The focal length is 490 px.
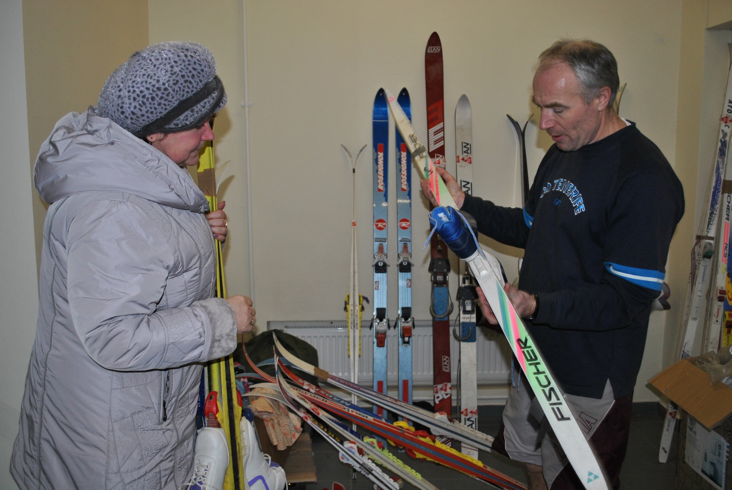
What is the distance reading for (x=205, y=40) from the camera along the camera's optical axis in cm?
286

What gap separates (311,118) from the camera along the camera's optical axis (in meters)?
2.95

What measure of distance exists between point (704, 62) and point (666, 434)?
208cm

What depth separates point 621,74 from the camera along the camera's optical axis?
2965mm

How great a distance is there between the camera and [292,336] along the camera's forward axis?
9.55ft

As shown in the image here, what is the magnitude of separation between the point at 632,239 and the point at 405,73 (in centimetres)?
196

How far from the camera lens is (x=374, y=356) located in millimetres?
2943

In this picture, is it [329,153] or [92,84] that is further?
[329,153]

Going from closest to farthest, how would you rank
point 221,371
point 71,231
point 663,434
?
point 71,231 → point 221,371 → point 663,434

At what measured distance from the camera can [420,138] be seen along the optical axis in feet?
9.89

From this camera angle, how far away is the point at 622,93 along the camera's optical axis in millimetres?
2961

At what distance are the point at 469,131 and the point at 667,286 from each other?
1466 mm

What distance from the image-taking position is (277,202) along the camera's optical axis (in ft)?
9.83

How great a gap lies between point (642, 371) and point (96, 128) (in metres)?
3.32

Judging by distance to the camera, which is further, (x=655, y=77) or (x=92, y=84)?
(x=655, y=77)

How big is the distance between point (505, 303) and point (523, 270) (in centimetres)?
33

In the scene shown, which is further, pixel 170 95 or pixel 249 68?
pixel 249 68

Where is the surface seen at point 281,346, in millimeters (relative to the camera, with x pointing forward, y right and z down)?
(2555, -441, 528)

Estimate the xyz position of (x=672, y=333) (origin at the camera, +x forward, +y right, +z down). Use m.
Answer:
(3.02, 1.89, 0.54)

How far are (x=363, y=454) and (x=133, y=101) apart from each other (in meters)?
1.70

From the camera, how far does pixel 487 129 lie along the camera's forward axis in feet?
9.84

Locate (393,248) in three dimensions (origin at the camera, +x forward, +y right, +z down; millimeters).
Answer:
(3059, 171, 25)

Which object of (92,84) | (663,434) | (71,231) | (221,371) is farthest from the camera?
(663,434)
